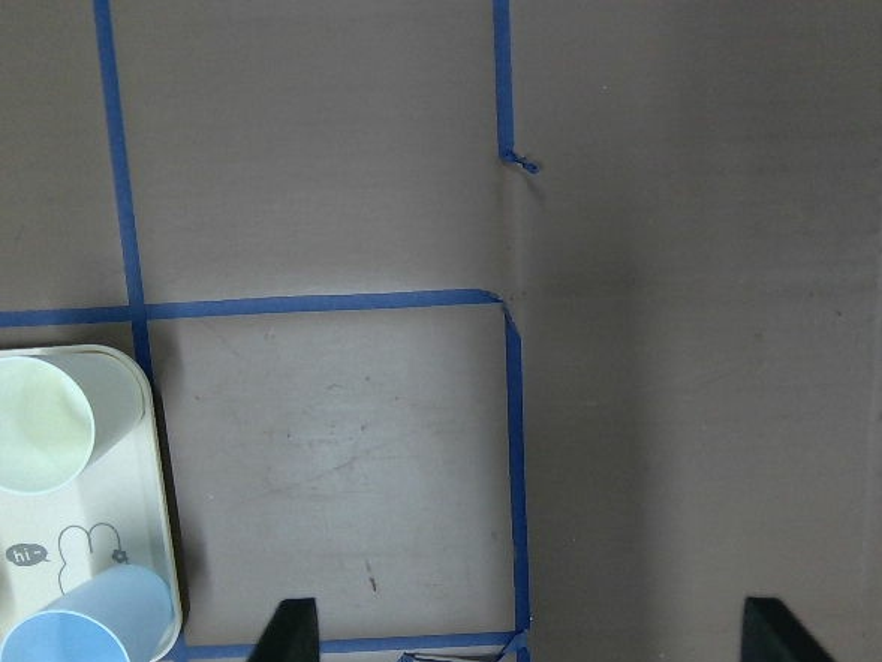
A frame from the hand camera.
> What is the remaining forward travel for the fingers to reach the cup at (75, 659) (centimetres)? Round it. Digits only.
26
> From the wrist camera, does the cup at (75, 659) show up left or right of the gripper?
left
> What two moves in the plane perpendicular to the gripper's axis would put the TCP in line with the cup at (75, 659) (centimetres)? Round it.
27 to the left / 16 down
